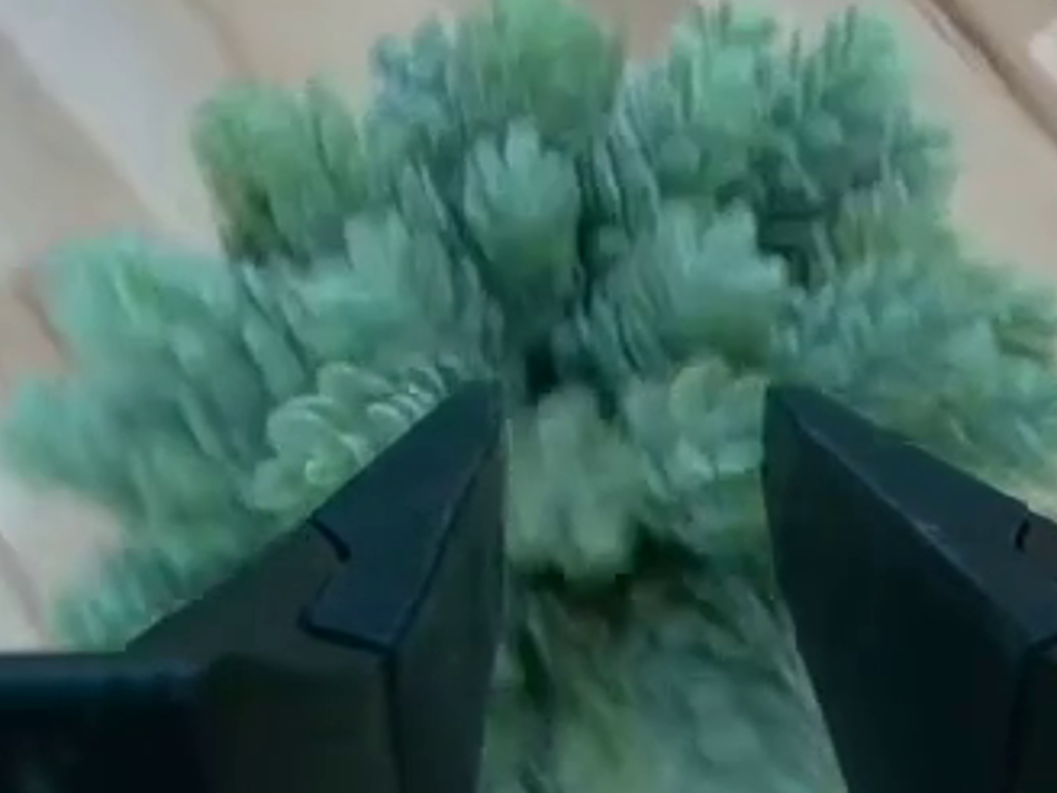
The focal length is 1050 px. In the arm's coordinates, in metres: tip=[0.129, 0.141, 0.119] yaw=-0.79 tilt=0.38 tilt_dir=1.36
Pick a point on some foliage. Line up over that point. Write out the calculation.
Foliage: at (565, 253)
Spot straight below the gripper: (676, 401)
Offset right in the image ≈ -0.016 m
Offset up in the image ≈ 0.017 m
Image right, in the arm's axes = (cos(yaw), sin(yaw)) = (cos(-0.79), sin(-0.79)) = (0.704, -0.710)
Image up, in the arm's axes = (-sin(yaw), cos(yaw)) = (0.710, 0.704)
Move = offset right * image right + offset up * image up = -0.016 * (0.704, -0.710) + 0.017 * (0.710, 0.704) = (0.001, 0.023) m
Goal = tip + move = (0.129, 0.141) + (0.001, 0.023) = (0.130, 0.164) m
Distance to move = sqrt(0.001^2 + 0.023^2) = 0.023 m
Lined up to begin with (within 0.02 m)? 0.023 >= 0.02, so no
